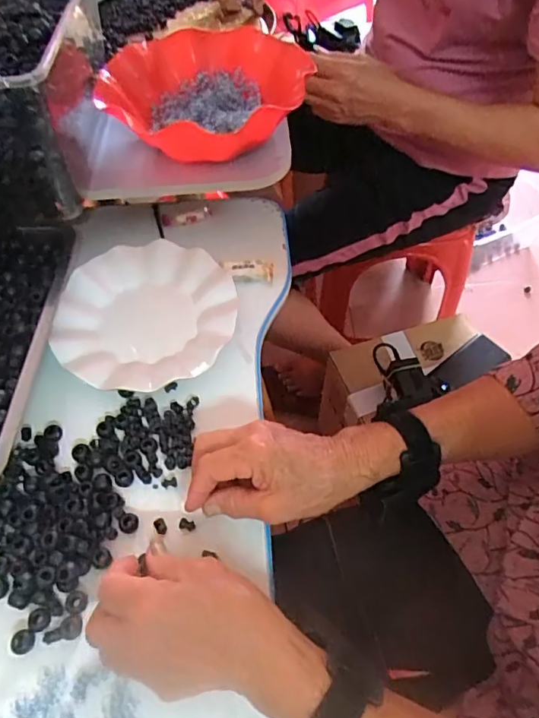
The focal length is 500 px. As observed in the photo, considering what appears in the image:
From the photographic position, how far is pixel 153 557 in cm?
36.6

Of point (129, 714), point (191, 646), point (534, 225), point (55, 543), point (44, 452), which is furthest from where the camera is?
point (534, 225)

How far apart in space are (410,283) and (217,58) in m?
0.869

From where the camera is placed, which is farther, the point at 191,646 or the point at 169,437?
the point at 169,437

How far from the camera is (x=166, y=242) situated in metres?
0.547

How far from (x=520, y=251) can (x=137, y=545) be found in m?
1.368

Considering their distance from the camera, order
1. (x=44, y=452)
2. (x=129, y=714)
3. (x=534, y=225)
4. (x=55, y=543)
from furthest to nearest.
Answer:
(x=534, y=225) → (x=44, y=452) → (x=55, y=543) → (x=129, y=714)

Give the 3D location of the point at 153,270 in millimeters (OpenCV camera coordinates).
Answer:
(-124, -94, 539)

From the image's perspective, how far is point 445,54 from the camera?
67.6 centimetres

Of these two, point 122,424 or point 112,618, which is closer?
point 112,618

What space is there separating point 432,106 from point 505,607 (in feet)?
1.943

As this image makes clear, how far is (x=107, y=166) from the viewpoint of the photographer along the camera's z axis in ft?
1.774

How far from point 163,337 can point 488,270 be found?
1.163 meters

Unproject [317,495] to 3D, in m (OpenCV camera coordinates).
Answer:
(0.035, 0.099, 0.366)

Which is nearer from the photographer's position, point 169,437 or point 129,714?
point 129,714

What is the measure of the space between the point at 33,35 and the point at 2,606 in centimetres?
52.5

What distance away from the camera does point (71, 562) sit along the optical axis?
0.377 metres

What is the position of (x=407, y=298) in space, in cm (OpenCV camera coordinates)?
(37.0, -16.3, 135.1)

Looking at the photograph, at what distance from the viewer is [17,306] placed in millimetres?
485

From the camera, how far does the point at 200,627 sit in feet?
0.972

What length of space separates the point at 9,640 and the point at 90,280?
13.02 inches

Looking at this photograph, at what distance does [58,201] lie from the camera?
18.64 inches

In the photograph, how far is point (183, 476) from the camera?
1.408 feet
